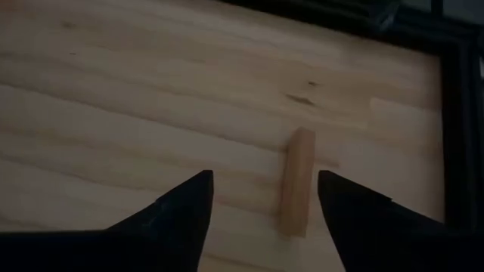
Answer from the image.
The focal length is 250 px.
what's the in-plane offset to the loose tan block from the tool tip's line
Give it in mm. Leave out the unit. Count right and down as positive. +28, +40
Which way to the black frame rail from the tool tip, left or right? right
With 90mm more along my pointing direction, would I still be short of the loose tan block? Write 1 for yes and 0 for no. 0
